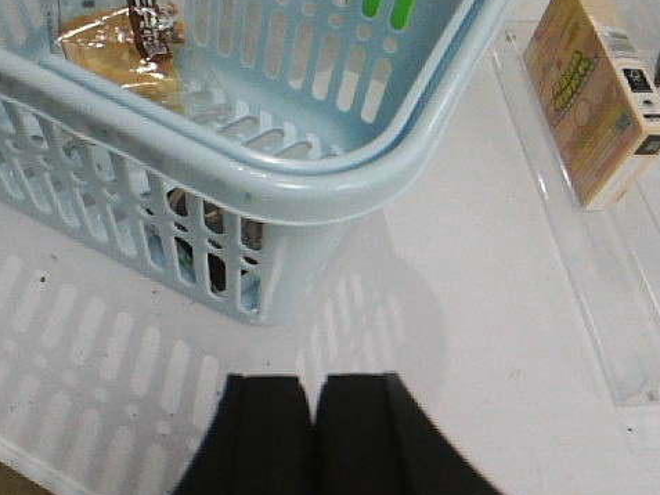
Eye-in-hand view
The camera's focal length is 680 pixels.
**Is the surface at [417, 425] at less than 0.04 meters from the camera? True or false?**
false

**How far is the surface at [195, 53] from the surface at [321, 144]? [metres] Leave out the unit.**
0.114

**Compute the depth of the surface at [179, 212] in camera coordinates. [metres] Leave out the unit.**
0.337

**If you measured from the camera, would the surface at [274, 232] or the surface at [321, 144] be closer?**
surface at [274, 232]

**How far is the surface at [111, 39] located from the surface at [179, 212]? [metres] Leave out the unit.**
0.167

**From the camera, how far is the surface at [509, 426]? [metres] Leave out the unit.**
0.400

